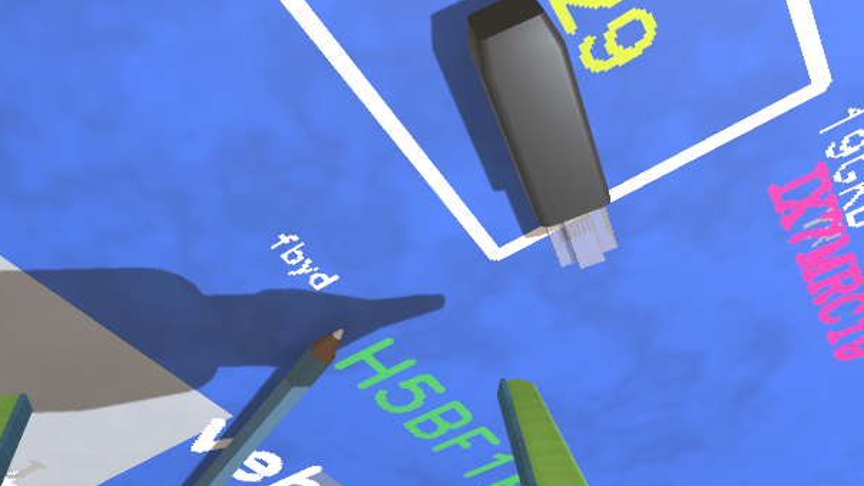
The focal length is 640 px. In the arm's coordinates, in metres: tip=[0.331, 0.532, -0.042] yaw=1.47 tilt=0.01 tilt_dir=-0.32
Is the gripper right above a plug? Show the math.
Plug: pixel (543, 124)
Spot straight below the gripper: (274, 297)
Offset right in the picture ≈ 0.049 m
Offset up in the picture ≈ 0.053 m
Picture right, in the arm's axes = (cos(yaw), sin(yaw)) = (cos(1.47), sin(1.47)) = (0.101, 0.995)
Picture up, in the arm's axes = (-sin(yaw), cos(yaw)) = (-0.995, 0.101)
Move = offset right * picture right + offset up * picture up = 0.049 * (0.101, 0.995) + 0.053 * (-0.995, 0.101) = (-0.048, 0.054) m
Target = tip + move = (0.331, 0.532) + (-0.048, 0.054) = (0.283, 0.586) m
Distance to move = sqrt((-0.048)^2 + 0.054^2) = 0.072 m
Lined up (within 0.02 m)? 0.072 >= 0.02, so no
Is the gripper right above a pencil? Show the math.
Pencil: pixel (238, 450)
Spot straight below the gripper: (274, 297)
Offset right in the picture ≈ -0.013 m
Offset up in the picture ≈ -0.052 m
Picture right, in the arm's axes = (cos(yaw), sin(yaw)) = (cos(1.47), sin(1.47)) = (0.101, 0.995)
Picture up, in the arm's axes = (-sin(yaw), cos(yaw)) = (-0.995, 0.101)
Move = offset right * picture right + offset up * picture up = -0.013 * (0.101, 0.995) + (-0.052) * (-0.995, 0.101) = (0.050, -0.018) m
Target = tip + move = (0.331, 0.532) + (0.050, -0.018) = (0.381, 0.514) m
Distance to move = sqrt(0.050^2 + (-0.018)^2) = 0.053 m
Lined up (within 0.02 m)? 0.053 >= 0.02, so no
